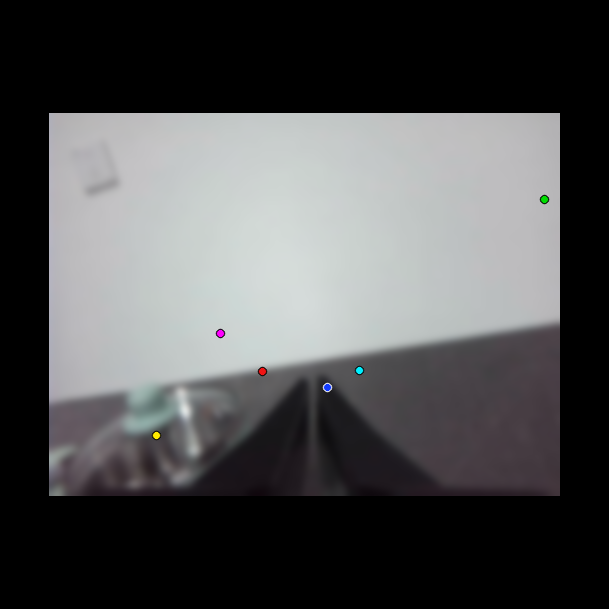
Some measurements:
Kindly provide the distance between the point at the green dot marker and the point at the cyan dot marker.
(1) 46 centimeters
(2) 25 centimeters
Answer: 1
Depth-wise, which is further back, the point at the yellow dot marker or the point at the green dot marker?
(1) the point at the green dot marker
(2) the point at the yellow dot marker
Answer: 1
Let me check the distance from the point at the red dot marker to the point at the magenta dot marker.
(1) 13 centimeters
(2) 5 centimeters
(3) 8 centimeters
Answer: 1
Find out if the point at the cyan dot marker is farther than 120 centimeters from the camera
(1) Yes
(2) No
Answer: 2
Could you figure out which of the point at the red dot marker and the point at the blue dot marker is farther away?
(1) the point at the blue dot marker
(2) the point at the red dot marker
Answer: 2
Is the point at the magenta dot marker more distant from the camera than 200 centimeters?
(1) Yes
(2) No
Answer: 2
